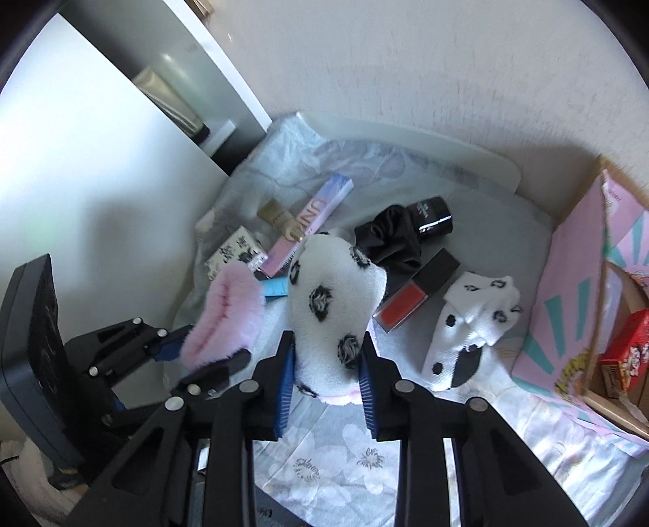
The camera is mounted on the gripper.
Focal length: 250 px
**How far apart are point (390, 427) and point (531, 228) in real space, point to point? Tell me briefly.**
Roughly 23.6 cm in a straight line.

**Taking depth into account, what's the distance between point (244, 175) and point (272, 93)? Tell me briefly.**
10.9 cm

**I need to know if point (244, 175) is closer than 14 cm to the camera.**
No

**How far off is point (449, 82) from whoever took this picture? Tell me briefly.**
Point (449, 82) sits about 13.5 cm away.

